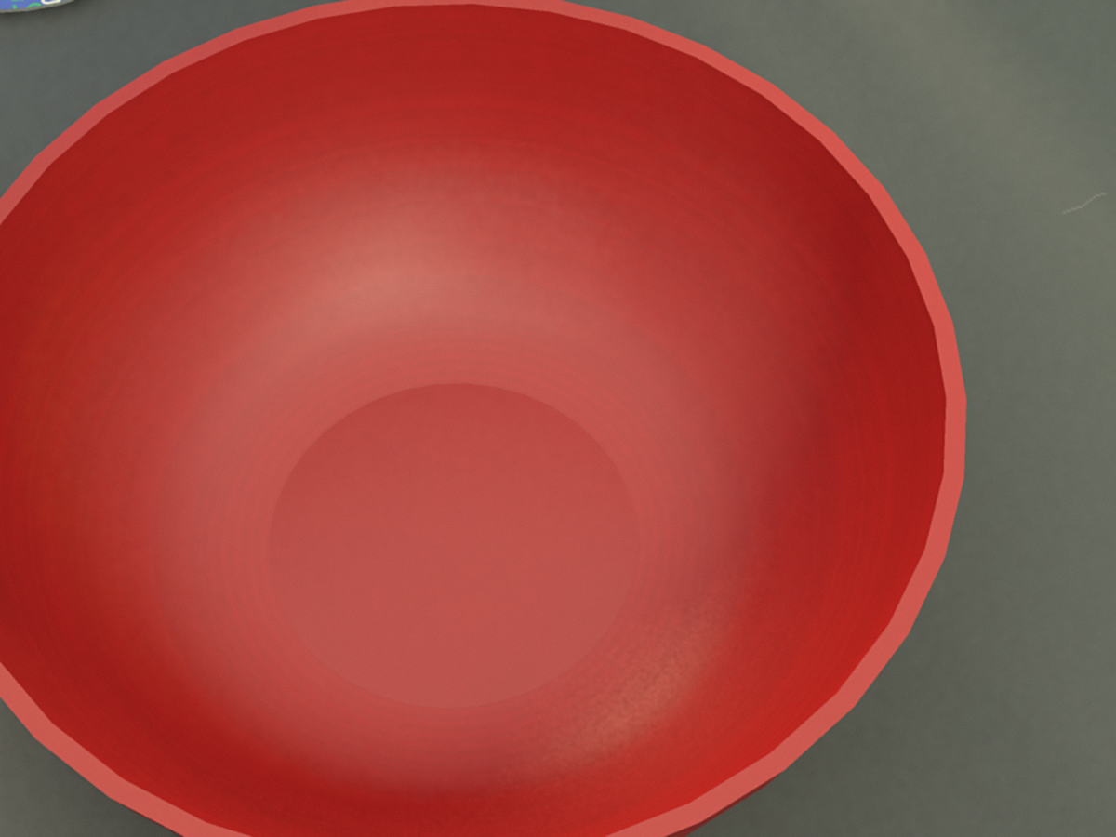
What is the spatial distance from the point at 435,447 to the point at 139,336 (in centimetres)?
5.5

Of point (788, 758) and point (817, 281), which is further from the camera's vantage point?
point (817, 281)

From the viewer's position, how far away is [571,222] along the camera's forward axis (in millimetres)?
370

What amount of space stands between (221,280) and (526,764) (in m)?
0.103

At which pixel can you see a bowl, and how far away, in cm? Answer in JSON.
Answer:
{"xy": [458, 429], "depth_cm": 36.6}

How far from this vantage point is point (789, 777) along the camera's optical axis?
0.336 m

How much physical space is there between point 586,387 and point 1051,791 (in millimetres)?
106

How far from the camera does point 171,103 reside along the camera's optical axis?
346 mm

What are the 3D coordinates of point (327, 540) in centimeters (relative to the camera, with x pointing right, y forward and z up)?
(-4.0, 35.4, -2.1)

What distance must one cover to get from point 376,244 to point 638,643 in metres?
0.088

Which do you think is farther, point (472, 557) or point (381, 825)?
point (472, 557)

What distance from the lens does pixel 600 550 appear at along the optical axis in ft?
1.159

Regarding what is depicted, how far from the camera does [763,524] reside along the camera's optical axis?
346 millimetres

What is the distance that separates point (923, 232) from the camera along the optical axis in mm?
395

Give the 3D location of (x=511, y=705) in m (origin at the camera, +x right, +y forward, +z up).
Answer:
(-0.008, 0.338, -0.047)

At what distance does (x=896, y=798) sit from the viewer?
33.4 centimetres

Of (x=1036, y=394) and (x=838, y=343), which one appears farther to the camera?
(x=1036, y=394)

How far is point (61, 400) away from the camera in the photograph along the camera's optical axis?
34.1 cm
